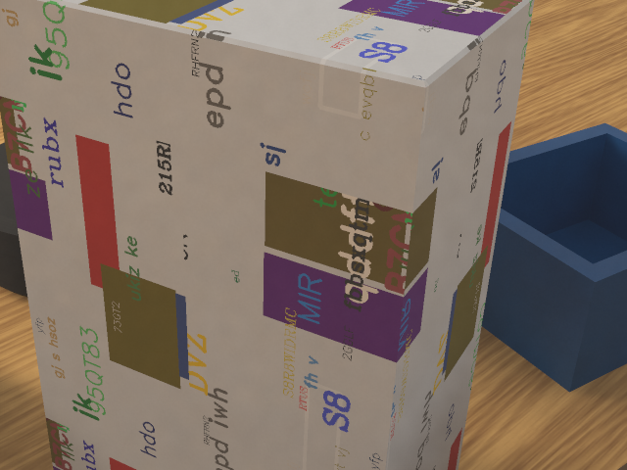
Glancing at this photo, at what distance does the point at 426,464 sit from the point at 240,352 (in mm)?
64

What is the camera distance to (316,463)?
21.1 centimetres

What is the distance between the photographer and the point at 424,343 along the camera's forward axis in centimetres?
20.1

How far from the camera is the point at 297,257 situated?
0.610 feet

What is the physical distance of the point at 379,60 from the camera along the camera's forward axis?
16.4cm

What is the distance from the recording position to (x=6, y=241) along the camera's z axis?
0.344 meters

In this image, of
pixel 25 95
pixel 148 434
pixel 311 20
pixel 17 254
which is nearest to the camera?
pixel 311 20

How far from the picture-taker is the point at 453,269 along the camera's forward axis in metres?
0.206

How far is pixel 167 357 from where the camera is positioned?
0.722 feet

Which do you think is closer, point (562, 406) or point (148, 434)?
point (148, 434)

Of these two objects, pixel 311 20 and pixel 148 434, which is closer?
pixel 311 20

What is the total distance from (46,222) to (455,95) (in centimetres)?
10.4

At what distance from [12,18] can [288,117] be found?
0.222 ft

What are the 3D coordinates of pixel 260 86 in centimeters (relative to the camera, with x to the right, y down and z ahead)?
(-1.0, -2.8, 17.2)

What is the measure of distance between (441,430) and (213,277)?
0.265 feet

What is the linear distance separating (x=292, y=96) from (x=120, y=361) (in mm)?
94

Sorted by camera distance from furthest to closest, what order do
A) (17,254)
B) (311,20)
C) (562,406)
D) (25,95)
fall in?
(17,254), (562,406), (25,95), (311,20)

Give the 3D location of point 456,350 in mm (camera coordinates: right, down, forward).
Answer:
(36, 29, 231)

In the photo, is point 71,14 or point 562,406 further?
point 562,406

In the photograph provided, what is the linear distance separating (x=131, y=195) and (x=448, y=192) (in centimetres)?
6.9

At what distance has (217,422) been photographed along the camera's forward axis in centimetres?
22.2

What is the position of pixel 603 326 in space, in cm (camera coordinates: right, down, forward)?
(10.0, 3.1, 31.6)

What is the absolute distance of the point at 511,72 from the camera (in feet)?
0.670
